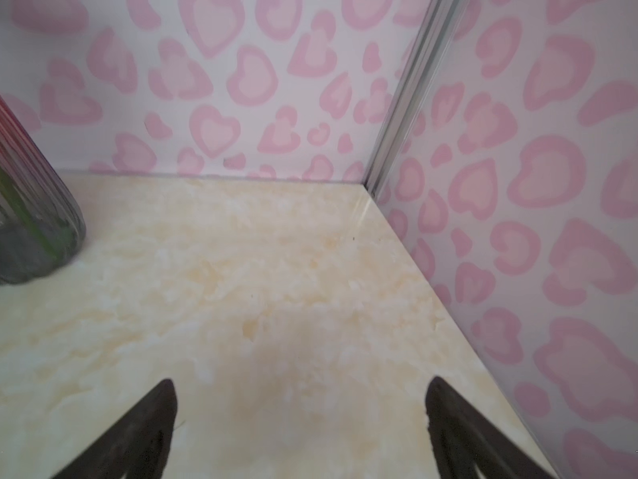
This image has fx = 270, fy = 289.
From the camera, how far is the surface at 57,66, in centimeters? 29.1 cm
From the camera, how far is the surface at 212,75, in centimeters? 34.9 cm
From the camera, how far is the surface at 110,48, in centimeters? 29.8 cm
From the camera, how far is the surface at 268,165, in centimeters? 46.0 cm
